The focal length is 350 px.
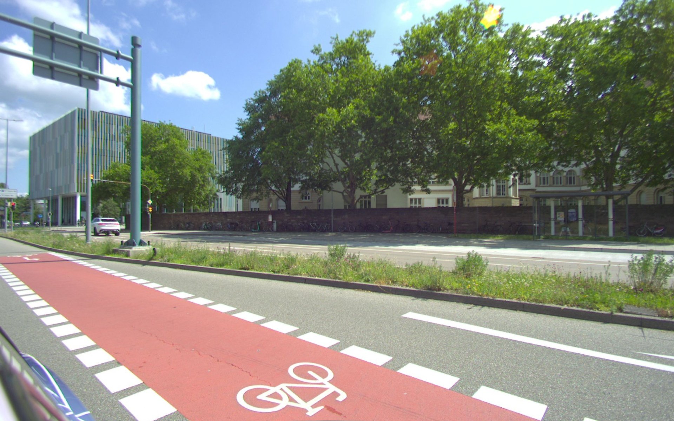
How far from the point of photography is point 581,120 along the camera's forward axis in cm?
2115

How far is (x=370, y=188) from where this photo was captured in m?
38.1

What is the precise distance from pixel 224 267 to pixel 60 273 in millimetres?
4445

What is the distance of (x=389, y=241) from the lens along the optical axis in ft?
74.6

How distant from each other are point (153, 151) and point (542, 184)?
6313cm

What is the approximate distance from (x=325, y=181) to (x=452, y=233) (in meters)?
15.3

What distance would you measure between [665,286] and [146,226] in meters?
56.9

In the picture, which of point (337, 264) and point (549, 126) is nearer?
point (337, 264)

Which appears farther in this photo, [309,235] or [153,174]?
[153,174]

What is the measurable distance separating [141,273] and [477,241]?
58.2 feet

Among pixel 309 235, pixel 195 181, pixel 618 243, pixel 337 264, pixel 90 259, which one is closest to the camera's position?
pixel 337 264

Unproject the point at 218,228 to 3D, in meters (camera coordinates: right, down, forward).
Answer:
(-13.37, 2.19, 41.38)

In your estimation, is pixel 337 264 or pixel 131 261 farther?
pixel 131 261

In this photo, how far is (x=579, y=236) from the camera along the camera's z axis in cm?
2122

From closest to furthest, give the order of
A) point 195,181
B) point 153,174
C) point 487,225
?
point 487,225 < point 153,174 < point 195,181

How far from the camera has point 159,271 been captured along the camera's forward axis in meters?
9.50

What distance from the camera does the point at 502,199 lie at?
5362 cm

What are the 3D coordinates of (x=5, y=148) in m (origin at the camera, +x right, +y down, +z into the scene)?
(-35.43, -6.48, 38.08)

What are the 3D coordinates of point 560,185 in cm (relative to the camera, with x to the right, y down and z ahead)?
(3958, -402, 6049)

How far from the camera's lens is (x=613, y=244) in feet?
55.3

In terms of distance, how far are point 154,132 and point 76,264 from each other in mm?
45250

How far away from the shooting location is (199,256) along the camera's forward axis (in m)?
10.7

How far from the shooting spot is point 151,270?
9.46 meters
